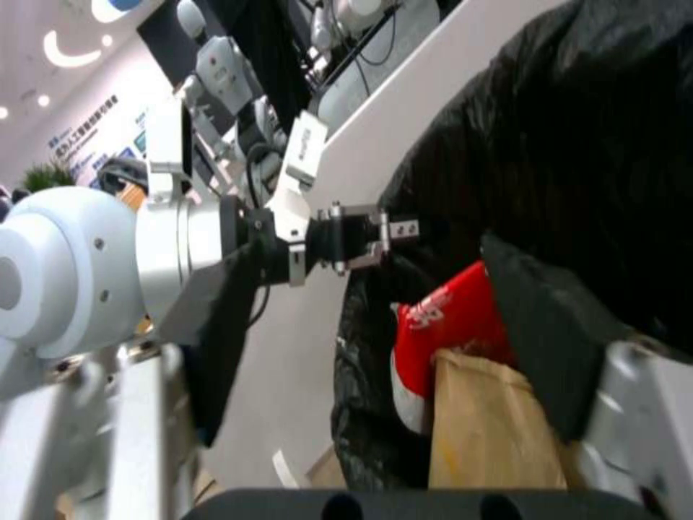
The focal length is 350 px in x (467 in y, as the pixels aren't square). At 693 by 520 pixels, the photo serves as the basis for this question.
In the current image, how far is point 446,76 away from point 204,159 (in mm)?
2535

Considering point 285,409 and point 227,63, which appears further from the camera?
point 227,63

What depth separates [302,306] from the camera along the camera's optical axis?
0.681 m

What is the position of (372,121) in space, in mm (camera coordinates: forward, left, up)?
(641, -47, 189)

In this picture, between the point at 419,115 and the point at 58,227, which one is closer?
the point at 58,227

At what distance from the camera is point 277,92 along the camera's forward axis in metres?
1.964

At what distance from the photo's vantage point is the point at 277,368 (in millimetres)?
693

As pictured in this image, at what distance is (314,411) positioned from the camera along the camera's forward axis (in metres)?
0.738

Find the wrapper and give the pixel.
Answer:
(451,318)

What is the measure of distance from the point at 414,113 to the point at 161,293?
0.533 meters

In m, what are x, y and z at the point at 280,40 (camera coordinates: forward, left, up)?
(1.889, 0.356, 0.887)

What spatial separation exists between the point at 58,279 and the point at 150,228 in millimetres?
58

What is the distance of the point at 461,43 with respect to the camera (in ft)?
2.174

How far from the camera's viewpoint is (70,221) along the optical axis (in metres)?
0.232

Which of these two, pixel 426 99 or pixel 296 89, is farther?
pixel 296 89

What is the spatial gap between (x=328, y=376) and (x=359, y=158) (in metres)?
0.333

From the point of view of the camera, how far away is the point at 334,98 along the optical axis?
1.175m

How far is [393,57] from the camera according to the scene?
1.203m
